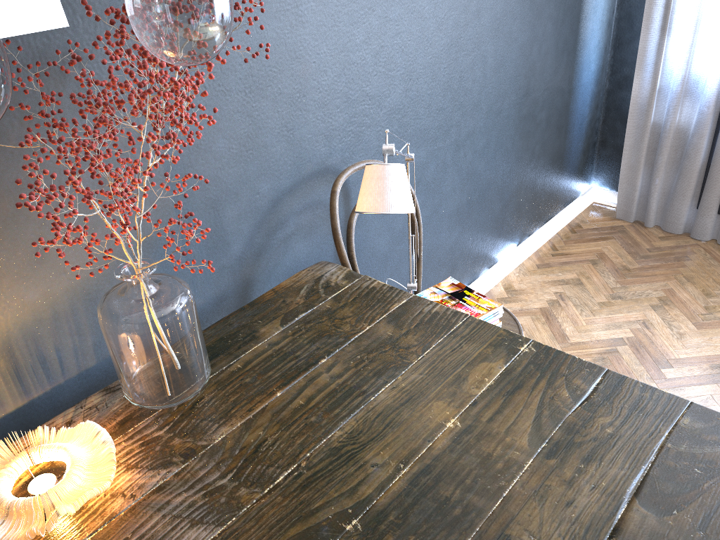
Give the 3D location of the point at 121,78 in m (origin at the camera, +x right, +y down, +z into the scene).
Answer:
(-0.49, -0.41, 1.28)

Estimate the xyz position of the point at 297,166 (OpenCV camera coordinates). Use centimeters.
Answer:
(-18, -31, 174)

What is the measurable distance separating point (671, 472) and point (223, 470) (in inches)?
30.1

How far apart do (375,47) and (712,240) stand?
2197mm

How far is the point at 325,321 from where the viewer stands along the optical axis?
147 centimetres

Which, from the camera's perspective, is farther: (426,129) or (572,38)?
(572,38)

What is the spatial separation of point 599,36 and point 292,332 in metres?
2.45

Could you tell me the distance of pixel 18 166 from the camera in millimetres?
1179

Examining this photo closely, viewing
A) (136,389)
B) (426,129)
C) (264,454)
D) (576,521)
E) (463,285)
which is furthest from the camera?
(426,129)

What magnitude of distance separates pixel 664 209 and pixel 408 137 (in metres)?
1.79

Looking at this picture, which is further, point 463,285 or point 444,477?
point 463,285

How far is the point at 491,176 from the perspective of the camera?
8.61 ft

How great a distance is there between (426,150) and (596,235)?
145 centimetres

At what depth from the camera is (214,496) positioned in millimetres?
1057

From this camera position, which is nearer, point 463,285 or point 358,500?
point 358,500

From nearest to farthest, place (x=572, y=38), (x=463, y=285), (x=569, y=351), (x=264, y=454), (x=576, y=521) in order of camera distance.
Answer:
1. (x=576, y=521)
2. (x=264, y=454)
3. (x=463, y=285)
4. (x=569, y=351)
5. (x=572, y=38)

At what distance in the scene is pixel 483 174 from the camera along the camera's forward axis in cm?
257

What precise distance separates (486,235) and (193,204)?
1572 mm

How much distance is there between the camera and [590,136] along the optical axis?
11.0ft

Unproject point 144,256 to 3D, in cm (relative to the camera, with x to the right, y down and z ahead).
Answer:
(-50, -5, 145)

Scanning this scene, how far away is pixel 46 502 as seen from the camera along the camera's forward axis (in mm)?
1011

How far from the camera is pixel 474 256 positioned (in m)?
2.73

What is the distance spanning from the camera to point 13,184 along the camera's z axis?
1.18 metres
